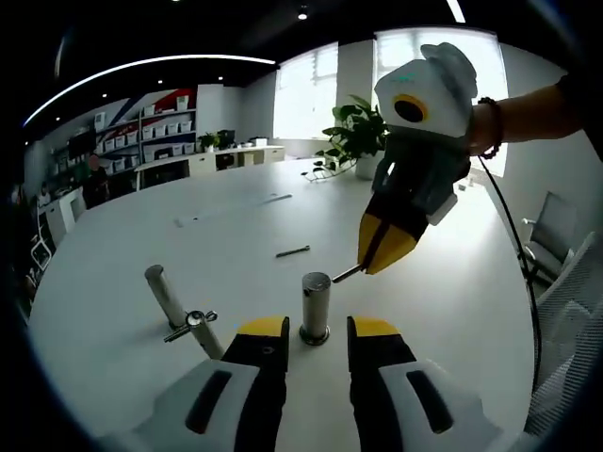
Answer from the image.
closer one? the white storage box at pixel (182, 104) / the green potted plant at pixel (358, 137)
green potted plant
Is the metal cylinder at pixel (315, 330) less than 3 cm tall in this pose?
no
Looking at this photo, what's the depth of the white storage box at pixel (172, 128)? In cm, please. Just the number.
353.5
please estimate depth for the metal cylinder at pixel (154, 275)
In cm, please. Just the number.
11.9
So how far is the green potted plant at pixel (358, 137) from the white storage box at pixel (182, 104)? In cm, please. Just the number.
521.3
